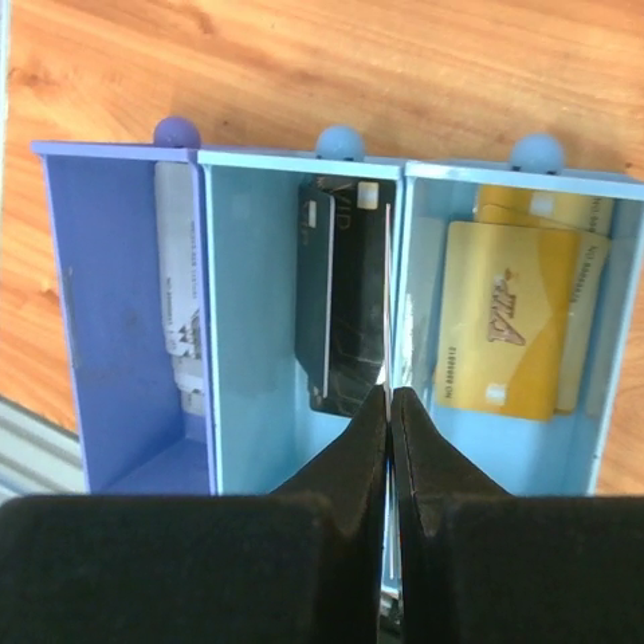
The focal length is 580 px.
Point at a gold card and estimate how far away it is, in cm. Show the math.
Position in the image: (510, 264)
Edges: (492, 413), (516, 226)
Span in pixels = √((516 - 492)² + (413 - 226)²) = 189 px
Real span ≈ 8.5 cm
Distance from the camera = focal length × real span / span in pixels = 580 × 8.5 / 189 = 26.1 cm
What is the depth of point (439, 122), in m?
0.248
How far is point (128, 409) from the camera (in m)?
0.290
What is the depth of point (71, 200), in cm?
24.2
